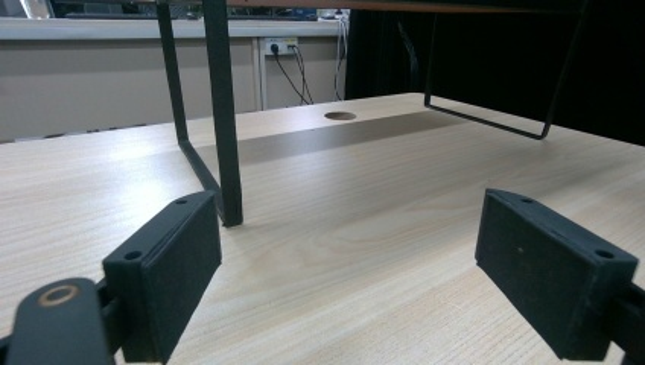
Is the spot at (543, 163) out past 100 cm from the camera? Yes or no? No
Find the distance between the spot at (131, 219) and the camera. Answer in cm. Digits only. 29.6
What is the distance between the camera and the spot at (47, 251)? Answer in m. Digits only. 0.253
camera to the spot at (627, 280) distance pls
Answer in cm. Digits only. 6.2
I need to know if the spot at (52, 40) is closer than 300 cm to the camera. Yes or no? Yes
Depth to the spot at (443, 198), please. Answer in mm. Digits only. 348
